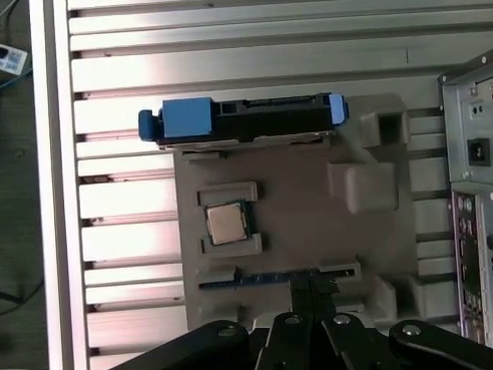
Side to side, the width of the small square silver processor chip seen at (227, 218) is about 3 cm.
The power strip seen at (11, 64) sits 119 cm from the camera.
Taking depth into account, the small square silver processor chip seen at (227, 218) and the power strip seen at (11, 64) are 118 cm apart.
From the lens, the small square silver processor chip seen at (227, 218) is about 35 cm away.
